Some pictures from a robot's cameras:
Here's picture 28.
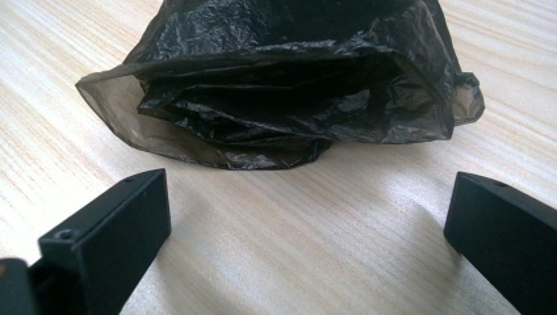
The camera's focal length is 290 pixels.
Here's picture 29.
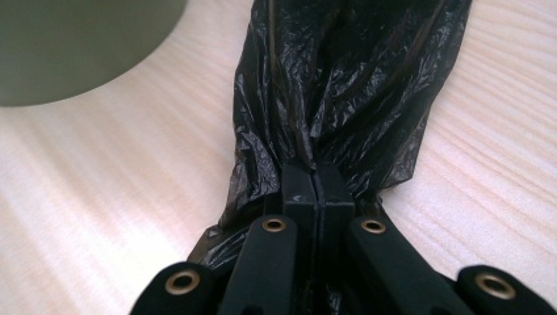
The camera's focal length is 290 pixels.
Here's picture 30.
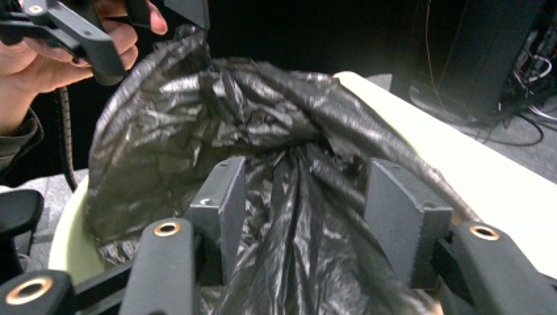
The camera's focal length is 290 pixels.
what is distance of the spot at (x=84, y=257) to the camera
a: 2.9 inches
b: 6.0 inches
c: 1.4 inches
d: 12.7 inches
b
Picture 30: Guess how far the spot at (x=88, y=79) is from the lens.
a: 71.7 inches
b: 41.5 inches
b
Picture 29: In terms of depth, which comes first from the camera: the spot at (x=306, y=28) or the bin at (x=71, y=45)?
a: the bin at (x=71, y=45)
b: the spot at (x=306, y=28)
b
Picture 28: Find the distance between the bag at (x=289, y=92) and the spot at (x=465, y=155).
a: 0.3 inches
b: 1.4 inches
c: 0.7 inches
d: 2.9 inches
d
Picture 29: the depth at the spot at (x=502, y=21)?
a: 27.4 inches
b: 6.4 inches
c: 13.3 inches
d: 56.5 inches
b
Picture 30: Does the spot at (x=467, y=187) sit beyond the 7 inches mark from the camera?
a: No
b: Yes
b
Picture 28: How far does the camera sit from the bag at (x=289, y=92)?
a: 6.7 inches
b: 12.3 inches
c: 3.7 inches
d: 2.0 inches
c
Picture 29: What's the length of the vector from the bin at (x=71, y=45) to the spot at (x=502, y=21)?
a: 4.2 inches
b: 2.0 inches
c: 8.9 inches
c
